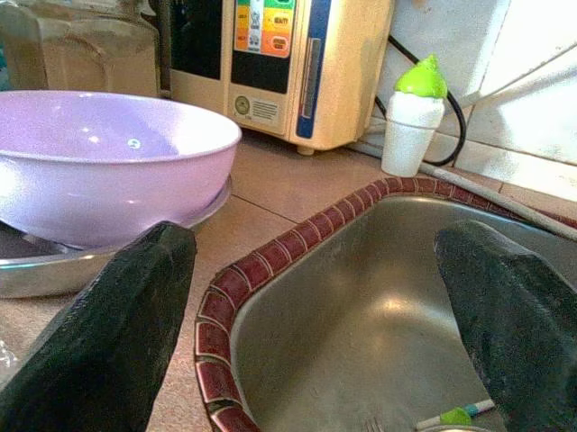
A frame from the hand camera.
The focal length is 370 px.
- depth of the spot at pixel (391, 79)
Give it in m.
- ~0.439 meters
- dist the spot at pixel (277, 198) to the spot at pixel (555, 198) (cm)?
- ~30.4 centimeters
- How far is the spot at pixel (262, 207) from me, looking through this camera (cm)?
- ~27.1 centimeters
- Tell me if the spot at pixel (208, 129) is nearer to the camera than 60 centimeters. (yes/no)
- yes
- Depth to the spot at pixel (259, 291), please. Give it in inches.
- ~8.0 inches
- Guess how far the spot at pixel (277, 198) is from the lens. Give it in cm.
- ~28.8 centimeters
